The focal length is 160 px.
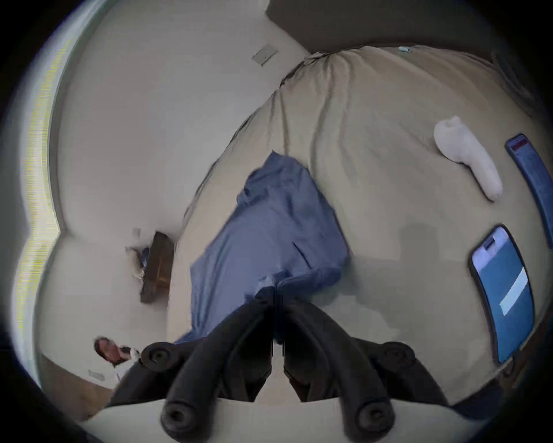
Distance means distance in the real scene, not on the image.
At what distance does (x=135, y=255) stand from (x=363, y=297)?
93.92 inches

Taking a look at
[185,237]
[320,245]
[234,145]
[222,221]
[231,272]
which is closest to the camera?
[320,245]

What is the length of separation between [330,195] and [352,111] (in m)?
0.235

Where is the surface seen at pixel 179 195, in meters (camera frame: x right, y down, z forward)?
(-0.946, -0.260, 1.414)

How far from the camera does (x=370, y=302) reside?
6.77 inches

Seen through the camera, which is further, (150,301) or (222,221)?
(150,301)

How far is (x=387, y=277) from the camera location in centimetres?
16.9

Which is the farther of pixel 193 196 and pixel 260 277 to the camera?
pixel 193 196

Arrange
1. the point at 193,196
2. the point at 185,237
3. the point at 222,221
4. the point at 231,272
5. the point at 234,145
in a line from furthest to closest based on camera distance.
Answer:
the point at 193,196 > the point at 185,237 > the point at 234,145 > the point at 222,221 > the point at 231,272

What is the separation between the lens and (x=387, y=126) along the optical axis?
0.749 feet

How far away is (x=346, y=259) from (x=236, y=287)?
0.286 m

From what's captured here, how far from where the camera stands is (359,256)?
207mm

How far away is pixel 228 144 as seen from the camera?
3.922 feet

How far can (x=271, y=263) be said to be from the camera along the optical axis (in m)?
0.321

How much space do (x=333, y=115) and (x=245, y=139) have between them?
655mm

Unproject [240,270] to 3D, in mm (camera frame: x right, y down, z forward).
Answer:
(-91, 122, 400)

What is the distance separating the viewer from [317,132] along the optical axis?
1.250 ft

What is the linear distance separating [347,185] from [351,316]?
0.208 metres

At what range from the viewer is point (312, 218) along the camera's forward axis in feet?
0.939

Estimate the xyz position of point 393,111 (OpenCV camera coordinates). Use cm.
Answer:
(23.5, -22.2, 22.4)

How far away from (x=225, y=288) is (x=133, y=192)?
1.589 meters

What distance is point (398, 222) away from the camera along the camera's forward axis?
0.593 ft

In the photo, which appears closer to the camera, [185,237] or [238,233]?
[238,233]
